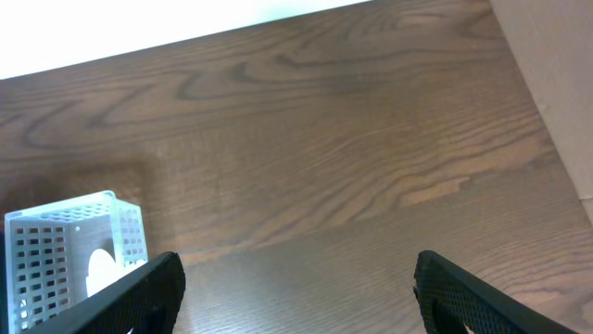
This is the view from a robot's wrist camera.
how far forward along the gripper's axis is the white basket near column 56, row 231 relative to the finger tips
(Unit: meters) 0.256
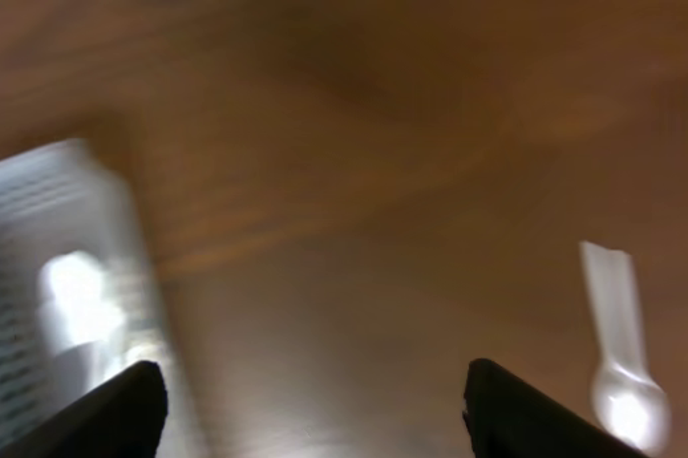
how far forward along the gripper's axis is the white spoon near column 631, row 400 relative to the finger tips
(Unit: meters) 0.202
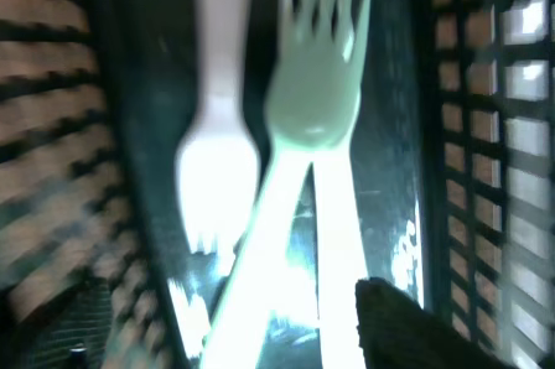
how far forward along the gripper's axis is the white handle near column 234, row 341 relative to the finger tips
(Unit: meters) 0.040
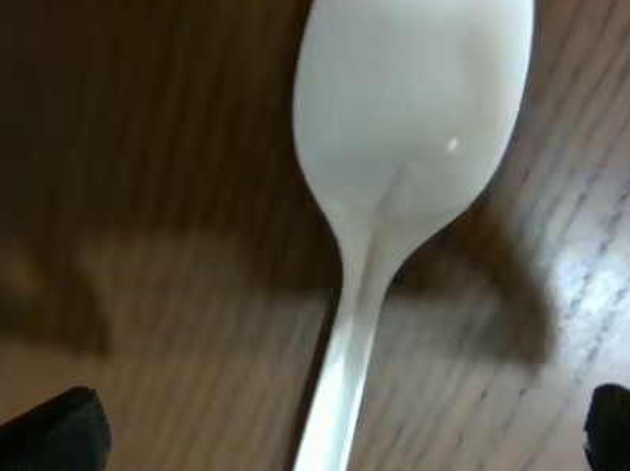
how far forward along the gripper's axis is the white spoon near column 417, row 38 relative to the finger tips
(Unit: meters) 0.018
